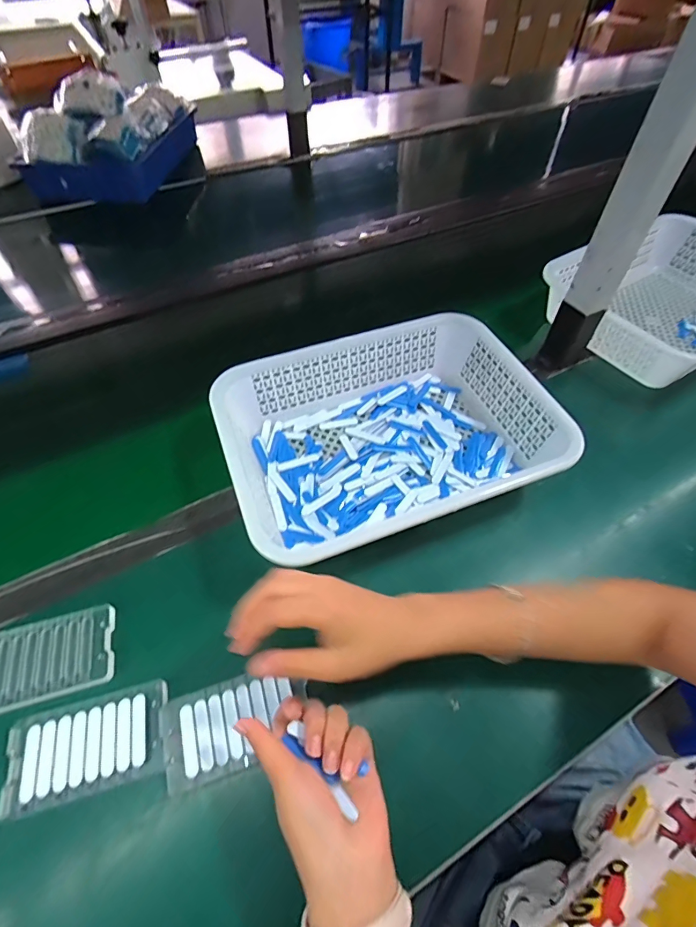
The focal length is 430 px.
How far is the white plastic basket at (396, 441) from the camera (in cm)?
49.9
